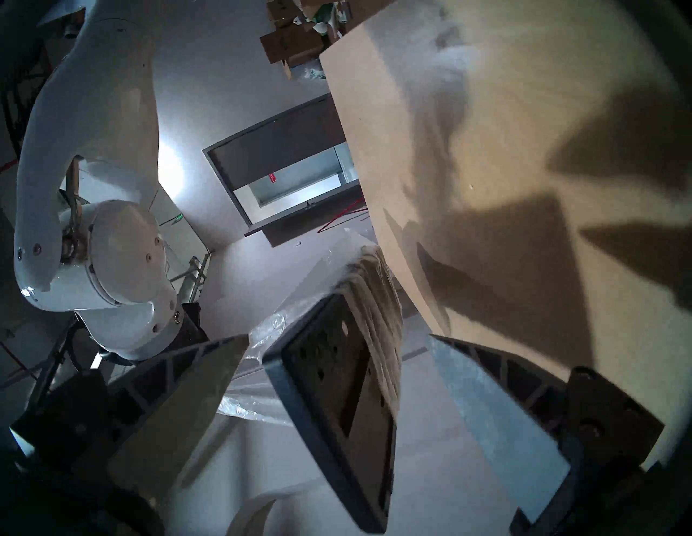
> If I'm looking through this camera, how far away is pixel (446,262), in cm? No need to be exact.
Roughly 36 cm from the viewpoint.
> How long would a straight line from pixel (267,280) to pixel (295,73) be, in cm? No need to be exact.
I get 266 cm.
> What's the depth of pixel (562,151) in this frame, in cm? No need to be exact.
Roughly 12 cm.
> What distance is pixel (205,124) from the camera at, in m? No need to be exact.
3.43 m or so.
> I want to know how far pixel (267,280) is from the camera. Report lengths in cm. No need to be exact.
Somewhere near 300 cm.
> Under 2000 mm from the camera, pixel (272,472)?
yes
